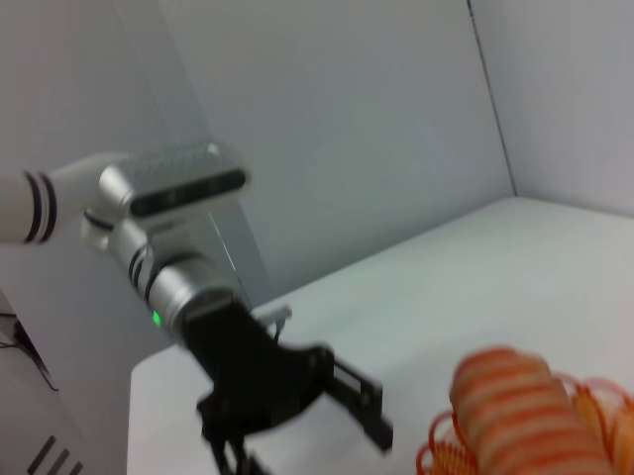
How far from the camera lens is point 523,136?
815 mm

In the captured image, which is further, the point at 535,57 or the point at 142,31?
the point at 142,31

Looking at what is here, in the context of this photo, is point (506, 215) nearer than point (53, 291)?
Yes

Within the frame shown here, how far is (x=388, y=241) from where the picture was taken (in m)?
0.883

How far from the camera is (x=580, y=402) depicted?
1.221 feet

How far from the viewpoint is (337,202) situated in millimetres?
849

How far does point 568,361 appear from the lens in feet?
1.538

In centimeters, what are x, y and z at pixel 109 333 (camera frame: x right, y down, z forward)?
(-39.1, 17.4, 110.2)

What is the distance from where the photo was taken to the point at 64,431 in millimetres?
1454

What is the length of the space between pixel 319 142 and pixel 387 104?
0.107 m

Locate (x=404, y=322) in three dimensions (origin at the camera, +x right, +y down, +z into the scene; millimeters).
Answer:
(85, 87, 628)

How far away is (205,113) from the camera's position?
0.787 metres

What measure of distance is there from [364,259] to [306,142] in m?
0.184

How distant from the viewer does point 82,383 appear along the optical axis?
1125 mm

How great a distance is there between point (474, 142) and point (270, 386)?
1.982 ft

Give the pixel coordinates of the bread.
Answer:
(521, 412)

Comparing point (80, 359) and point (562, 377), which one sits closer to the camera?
point (562, 377)

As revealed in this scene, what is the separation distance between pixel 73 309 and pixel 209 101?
0.519 m
